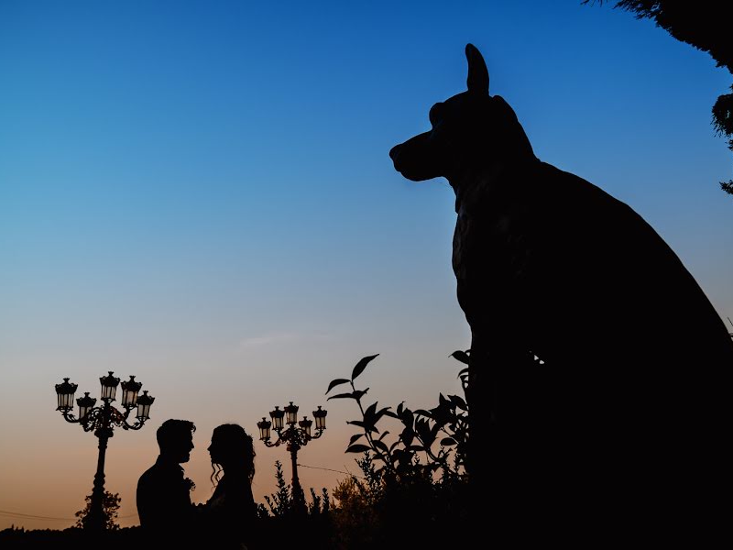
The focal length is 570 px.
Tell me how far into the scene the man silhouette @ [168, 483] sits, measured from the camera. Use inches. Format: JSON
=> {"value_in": 132.7}
